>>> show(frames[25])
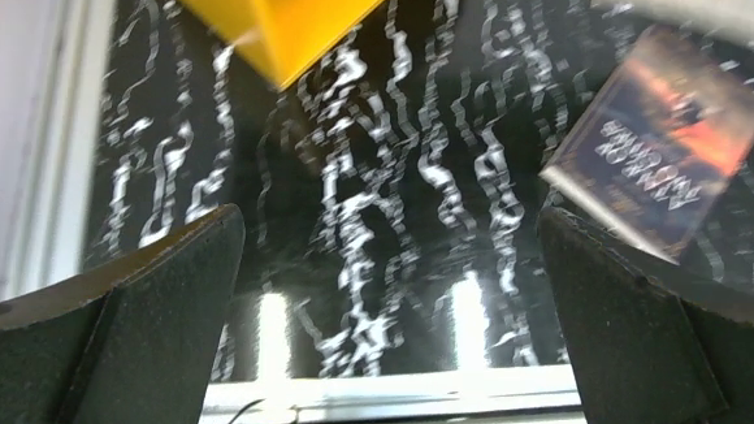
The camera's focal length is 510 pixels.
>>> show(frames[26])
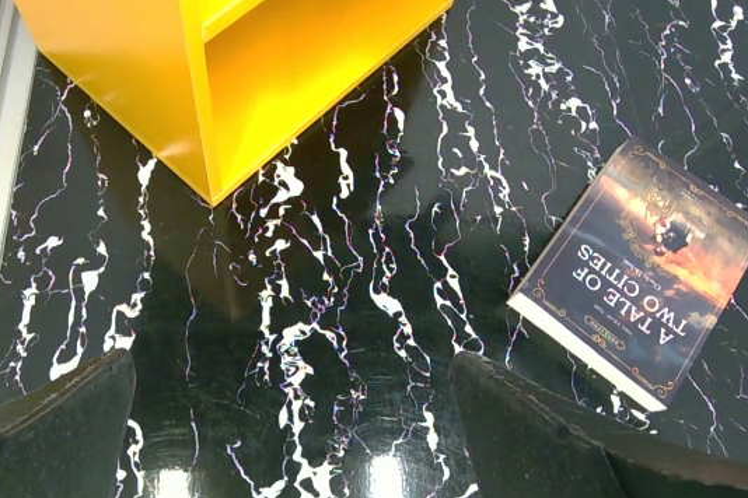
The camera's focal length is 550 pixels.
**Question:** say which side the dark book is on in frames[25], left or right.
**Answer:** right

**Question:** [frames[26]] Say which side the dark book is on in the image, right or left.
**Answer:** right

